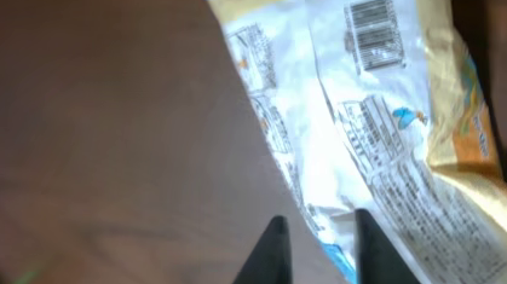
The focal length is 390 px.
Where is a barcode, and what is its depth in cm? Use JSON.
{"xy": [378, 38], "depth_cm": 15.3}
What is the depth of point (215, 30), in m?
0.226
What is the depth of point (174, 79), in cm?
24.8
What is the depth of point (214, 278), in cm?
30.5
